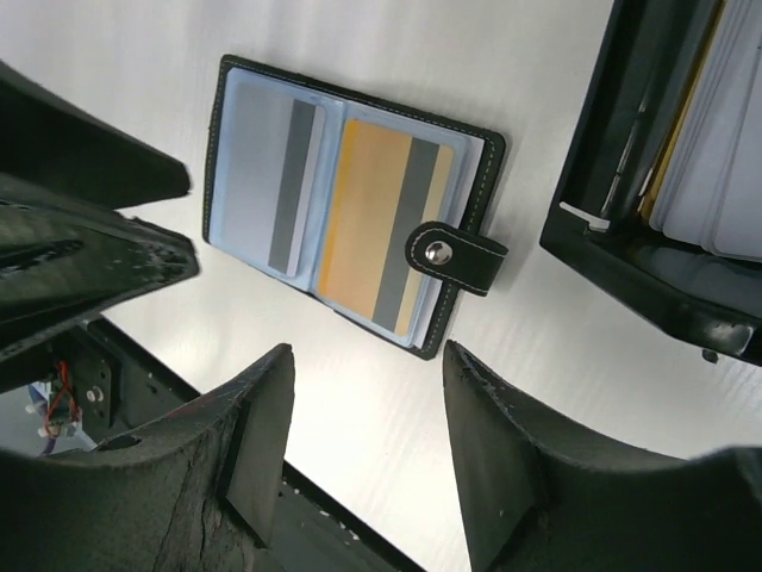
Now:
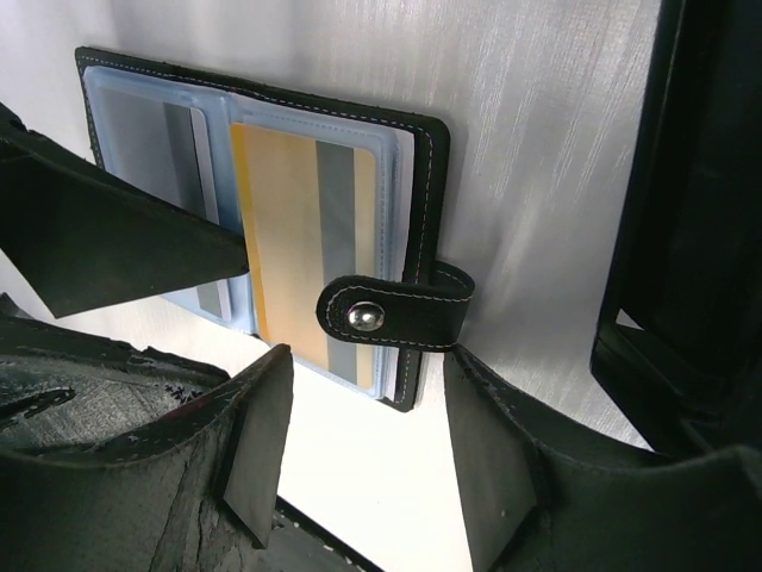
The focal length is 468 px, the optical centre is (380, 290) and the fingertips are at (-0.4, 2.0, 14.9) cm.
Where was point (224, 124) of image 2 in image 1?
[338, 120]
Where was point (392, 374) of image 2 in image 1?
[425, 323]
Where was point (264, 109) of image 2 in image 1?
[376, 113]
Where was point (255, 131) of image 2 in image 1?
[365, 127]
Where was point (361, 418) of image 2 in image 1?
[387, 368]
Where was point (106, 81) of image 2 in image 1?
[247, 79]
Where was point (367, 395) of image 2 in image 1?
[398, 343]
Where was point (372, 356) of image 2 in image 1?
[413, 304]
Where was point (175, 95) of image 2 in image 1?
[306, 96]
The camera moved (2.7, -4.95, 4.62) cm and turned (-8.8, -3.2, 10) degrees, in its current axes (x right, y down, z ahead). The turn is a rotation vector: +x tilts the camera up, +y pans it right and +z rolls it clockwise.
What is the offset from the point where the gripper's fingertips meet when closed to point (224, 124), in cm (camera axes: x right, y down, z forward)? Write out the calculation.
Same point in image 1: (338, 120)
Lens distortion: small
With the camera's turn undone = (338, 120) rotated by (8.8, 3.2, -10) degrees = (325, 43)
Disparity in x = 325 - 224 = 101 px
Pixels from centre = 325 - 380 = -55 px
Depth = (focal length × move right - pixels from centre × move ahead) / disparity = (468 × 2.7 - (-55) × 4.62) / 101 = (1263.6 - (-254.1)) / 101 = 1517.7 / 101 = 15.0 cm
Right of the camera = (x - centre x) × depth / focal length = (224 - 380) × 15.0 / 468 = -5.0 cm
Down from the camera = (y - centre y) × depth / focal length = (124 - 290) × 15.0 / 468 = -5.3 cm
From the fingertips = (right, down, depth) - fingertips = (-5.0, -5.3, 15.0) - (-0.4, 2.0, 14.9) = (-4.6, -7.3, 0.1) cm
Between the fingers? no
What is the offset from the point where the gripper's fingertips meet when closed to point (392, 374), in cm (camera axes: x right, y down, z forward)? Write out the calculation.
Same point in image 1: (425, 323)
Lens distortion: small
With the camera's turn undone = (425, 323) rotated by (8.8, 3.2, -10) degrees = (450, 241)
Disparity in y = 241 - 374 = -133 px
Pixels from centre = 241 - 290 = -49 px
Depth = (focal length × move down - pixels from centre × move ahead) / disparity = (468 × (-4.95) - (-49) × 4.62) / (-133) = (-2316.6 - (-226.38)) / (-133) = -2090.22 / (-133) = 15.7 cm
Right of the camera = (x - centre x) × depth / focal length = (392 - 380) × 15.7 / 468 = 0.4 cm
Down from the camera = (y - centre y) × depth / focal length = (374 - 290) × 15.7 / 468 = 2.8 cm
From the fingertips = (right, down, depth) - fingertips = (0.4, 2.8, 15.7) - (-0.4, 2.0, 14.9) = (0.8, 0.8, 0.8) cm
Between the fingers? maybe
